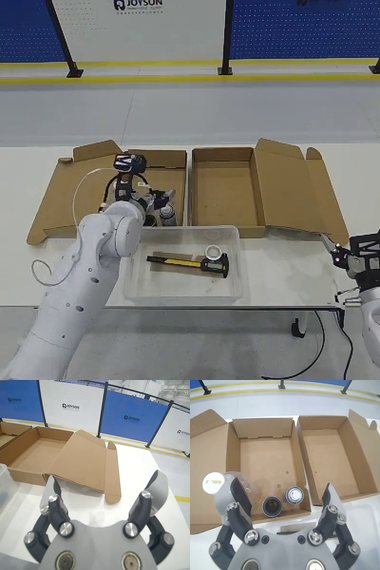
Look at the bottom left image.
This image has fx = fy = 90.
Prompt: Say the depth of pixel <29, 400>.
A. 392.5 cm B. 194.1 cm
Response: B

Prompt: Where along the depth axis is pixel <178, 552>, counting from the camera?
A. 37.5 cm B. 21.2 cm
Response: B

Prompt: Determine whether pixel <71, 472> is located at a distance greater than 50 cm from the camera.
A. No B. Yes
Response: A

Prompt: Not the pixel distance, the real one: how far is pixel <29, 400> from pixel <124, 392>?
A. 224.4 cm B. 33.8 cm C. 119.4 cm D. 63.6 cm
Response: A

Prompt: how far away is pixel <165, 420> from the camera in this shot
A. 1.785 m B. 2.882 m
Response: A

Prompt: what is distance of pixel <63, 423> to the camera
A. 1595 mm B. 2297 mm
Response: B

